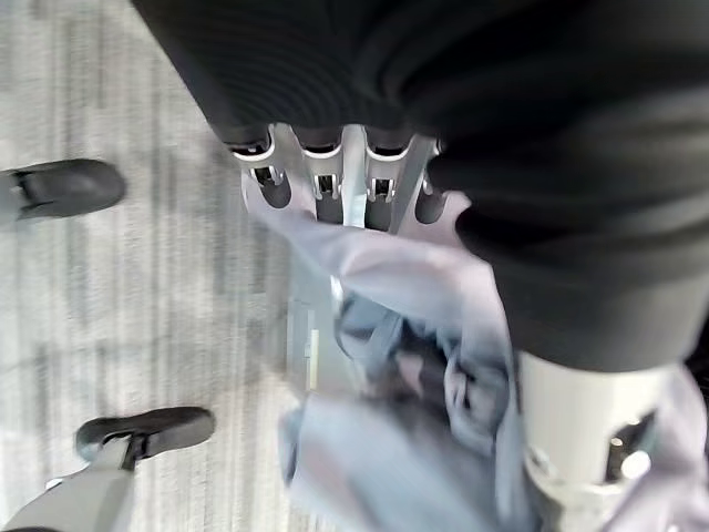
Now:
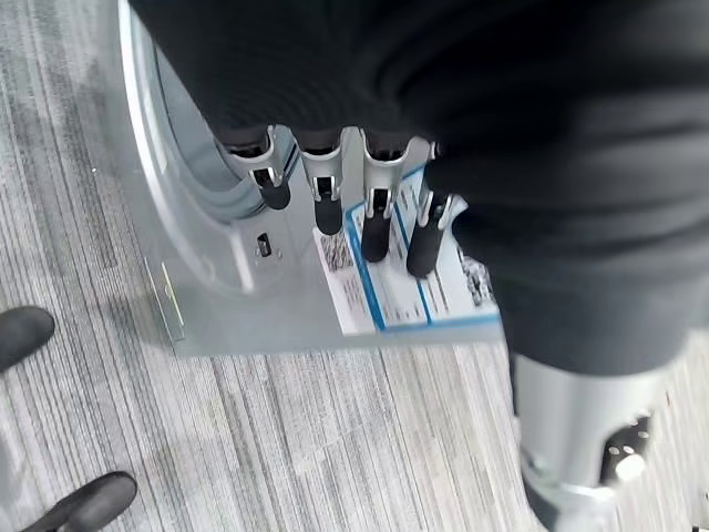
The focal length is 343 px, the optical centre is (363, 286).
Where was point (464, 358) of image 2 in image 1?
hidden
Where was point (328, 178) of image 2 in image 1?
on the gripper
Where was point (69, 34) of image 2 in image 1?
hidden
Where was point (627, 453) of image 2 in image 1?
on the gripper
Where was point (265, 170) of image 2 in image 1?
on the gripper
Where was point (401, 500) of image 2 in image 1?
out of view
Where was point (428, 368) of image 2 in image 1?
hidden
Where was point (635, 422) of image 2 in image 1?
on the gripper
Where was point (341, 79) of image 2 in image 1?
on the gripper
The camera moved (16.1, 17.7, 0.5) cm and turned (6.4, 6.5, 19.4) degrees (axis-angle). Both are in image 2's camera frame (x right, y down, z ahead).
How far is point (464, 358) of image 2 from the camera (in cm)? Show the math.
Match in image 1: hidden, so can't triangulate
Estimated depth ≈ 102.2 cm
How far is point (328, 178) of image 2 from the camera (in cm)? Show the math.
Match in image 1: it moves with the camera, so can't triangulate
Estimated depth ≈ 14.3 cm
